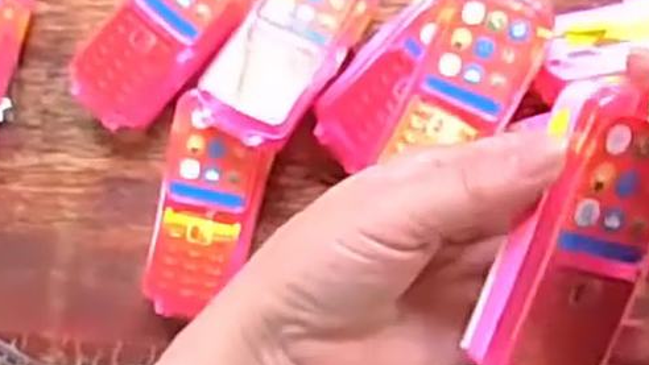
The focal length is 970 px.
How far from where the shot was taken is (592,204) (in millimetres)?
297

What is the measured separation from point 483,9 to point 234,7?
4.36 inches

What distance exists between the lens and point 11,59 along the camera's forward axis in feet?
1.49

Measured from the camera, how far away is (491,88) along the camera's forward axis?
407 mm

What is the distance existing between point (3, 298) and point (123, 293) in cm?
5.8

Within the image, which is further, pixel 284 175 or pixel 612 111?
pixel 284 175

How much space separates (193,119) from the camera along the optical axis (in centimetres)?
43.4

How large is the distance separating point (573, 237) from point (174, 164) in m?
0.20

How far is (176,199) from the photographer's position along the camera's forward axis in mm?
433

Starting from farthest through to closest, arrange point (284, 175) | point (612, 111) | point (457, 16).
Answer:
point (284, 175) → point (457, 16) → point (612, 111)

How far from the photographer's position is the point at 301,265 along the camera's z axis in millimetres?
311

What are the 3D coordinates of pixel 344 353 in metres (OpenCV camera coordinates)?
(0.007, 0.057, 0.322)

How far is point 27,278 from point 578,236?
0.879 ft

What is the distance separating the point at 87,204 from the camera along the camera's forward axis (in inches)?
18.05

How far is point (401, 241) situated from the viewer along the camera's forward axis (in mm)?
299

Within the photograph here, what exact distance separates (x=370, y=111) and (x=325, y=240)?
0.14 metres

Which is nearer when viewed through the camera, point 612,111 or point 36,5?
point 612,111

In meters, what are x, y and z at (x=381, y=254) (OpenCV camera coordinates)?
(0.017, 0.022, 0.300)

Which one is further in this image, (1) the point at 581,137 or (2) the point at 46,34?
(2) the point at 46,34

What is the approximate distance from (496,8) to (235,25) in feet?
0.38

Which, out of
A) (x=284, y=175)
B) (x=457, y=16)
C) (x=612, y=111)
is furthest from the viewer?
(x=284, y=175)

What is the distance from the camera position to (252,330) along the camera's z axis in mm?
317

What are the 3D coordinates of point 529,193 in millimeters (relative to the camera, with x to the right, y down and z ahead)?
(61, 3, 295)
